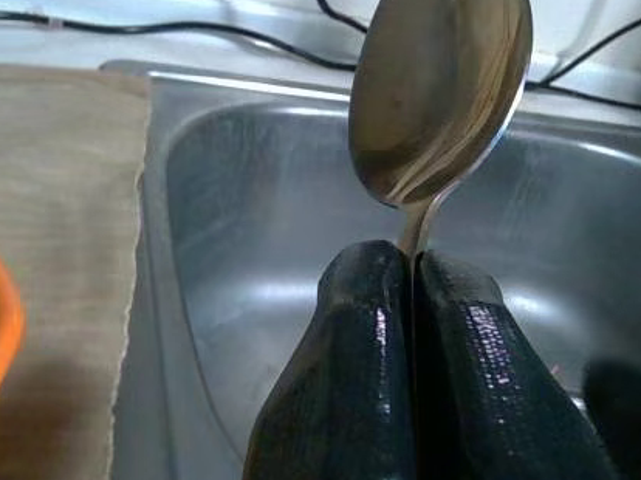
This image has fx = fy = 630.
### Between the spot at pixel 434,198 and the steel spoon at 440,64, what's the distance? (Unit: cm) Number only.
2.9

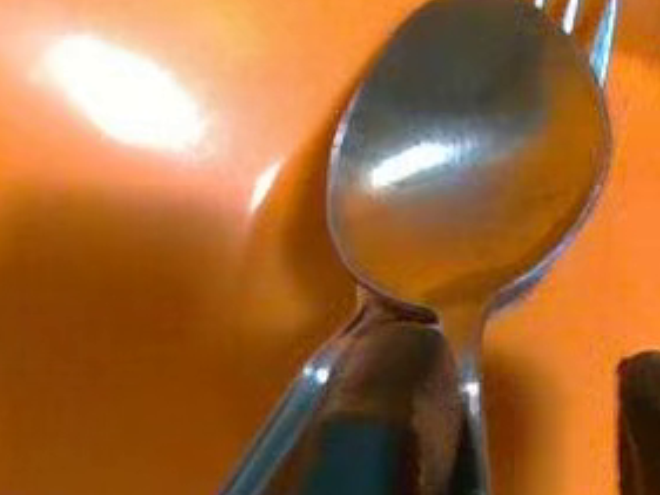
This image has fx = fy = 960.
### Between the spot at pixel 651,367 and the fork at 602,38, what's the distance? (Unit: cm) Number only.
6.9

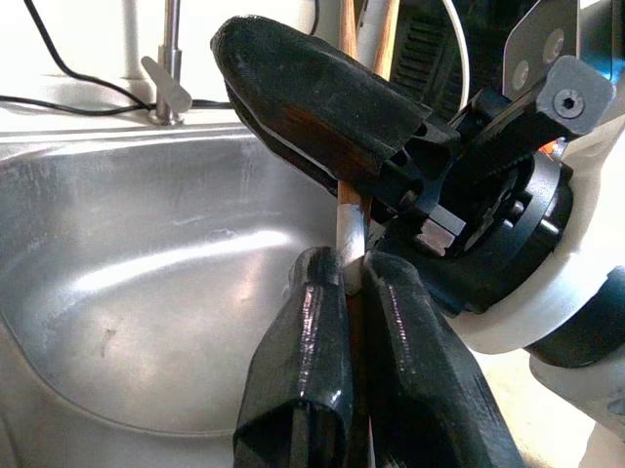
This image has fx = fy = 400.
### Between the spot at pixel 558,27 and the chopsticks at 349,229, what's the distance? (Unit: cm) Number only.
8.5

